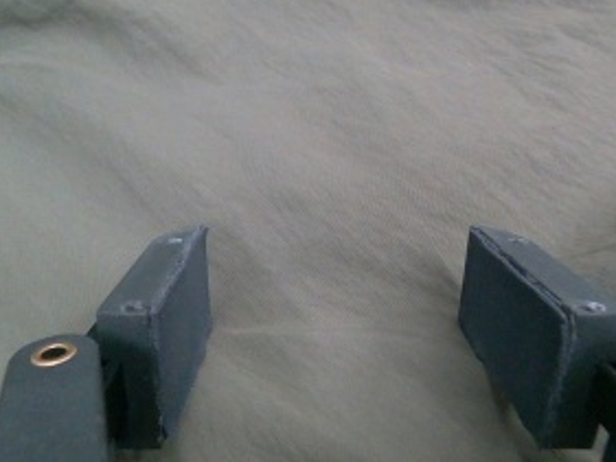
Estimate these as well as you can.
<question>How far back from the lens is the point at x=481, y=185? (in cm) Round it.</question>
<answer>11 centimetres</answer>
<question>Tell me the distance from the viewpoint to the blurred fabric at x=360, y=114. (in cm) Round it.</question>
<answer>14 centimetres</answer>
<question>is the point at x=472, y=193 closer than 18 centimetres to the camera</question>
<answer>yep</answer>
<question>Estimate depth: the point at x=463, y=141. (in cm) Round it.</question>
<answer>13 centimetres</answer>
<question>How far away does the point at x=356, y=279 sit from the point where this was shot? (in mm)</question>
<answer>107 millimetres</answer>
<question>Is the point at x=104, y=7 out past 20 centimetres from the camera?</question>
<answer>nope</answer>
